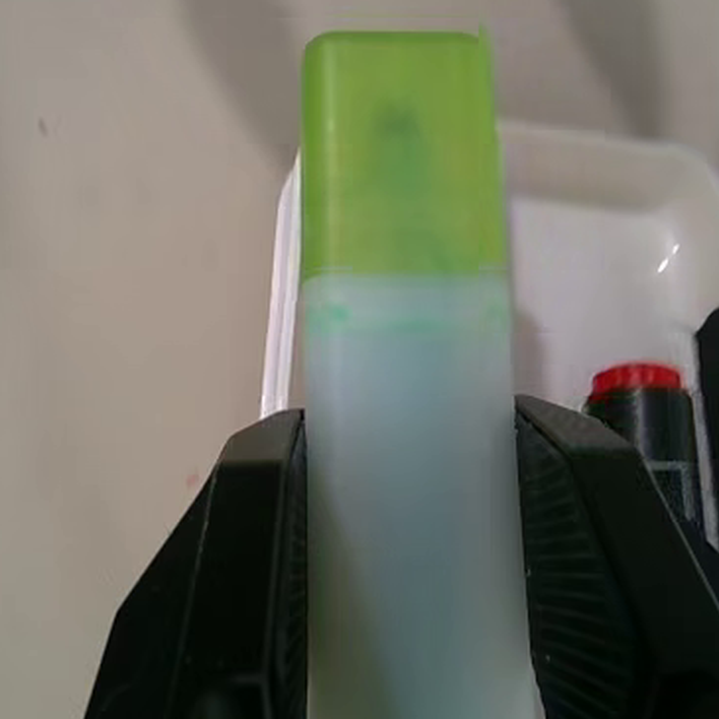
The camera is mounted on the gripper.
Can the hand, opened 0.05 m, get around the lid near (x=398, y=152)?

Yes

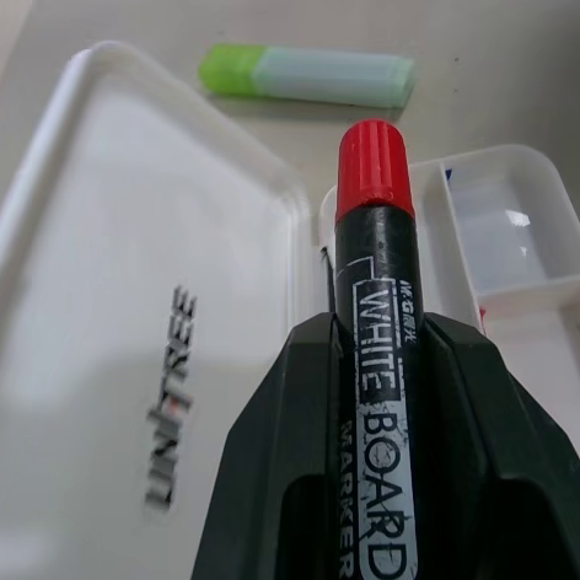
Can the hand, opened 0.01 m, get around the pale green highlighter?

No

